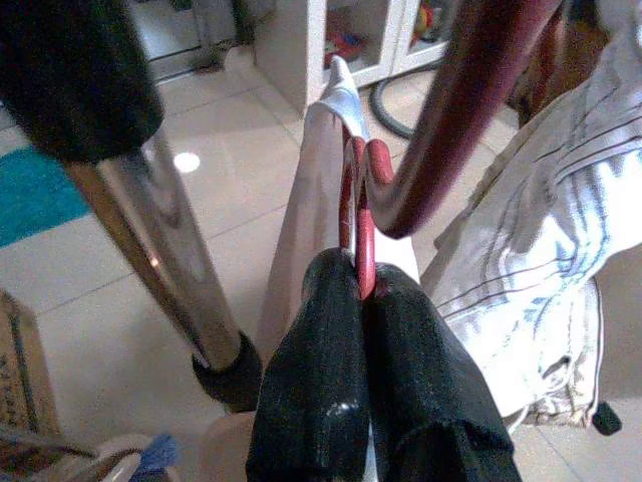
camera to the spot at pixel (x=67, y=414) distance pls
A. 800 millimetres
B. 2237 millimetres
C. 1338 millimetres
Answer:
A
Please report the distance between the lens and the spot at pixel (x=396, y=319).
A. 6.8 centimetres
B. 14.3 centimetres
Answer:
A
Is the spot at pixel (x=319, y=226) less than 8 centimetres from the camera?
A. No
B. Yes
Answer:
A
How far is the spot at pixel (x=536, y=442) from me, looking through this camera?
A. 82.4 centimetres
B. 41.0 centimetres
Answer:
A
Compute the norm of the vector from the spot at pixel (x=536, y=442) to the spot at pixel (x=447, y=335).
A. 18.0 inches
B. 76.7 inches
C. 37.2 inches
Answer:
C
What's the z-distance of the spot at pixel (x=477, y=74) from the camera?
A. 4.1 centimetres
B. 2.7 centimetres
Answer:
A
